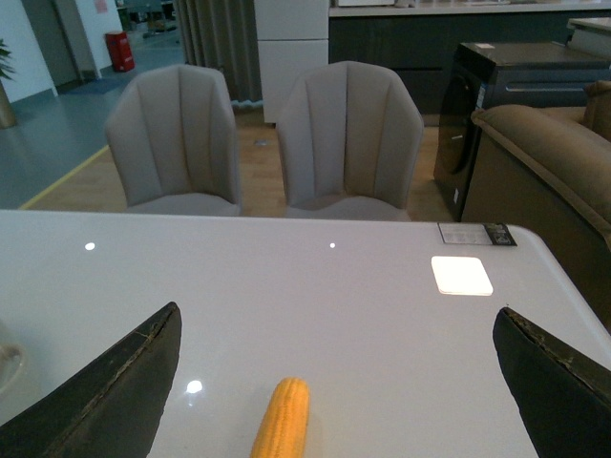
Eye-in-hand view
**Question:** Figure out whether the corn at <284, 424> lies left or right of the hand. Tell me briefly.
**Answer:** Aligning the TCP with the corn at <284, 424> requires a shift to the left.

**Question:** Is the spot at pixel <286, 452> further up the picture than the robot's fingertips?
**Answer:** No.

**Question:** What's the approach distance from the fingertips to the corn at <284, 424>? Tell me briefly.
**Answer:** Looking down the gripper's axis, the fingertips are behind the corn at <284, 424> by 0.150 meters.

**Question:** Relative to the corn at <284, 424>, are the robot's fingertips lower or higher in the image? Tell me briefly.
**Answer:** In the image, the robot's fingertips appear higher than the corn at <284, 424>.

